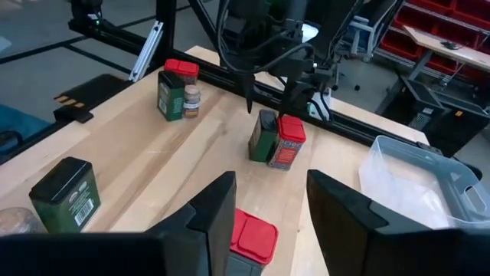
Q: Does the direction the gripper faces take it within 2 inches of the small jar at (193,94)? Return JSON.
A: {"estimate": false}
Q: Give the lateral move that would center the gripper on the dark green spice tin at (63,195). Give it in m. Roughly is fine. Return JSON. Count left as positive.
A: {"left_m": 0.20}
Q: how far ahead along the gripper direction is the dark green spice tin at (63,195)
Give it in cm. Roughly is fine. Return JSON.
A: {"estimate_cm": 12}
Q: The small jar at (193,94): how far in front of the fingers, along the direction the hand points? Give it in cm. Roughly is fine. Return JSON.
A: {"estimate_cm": 39}
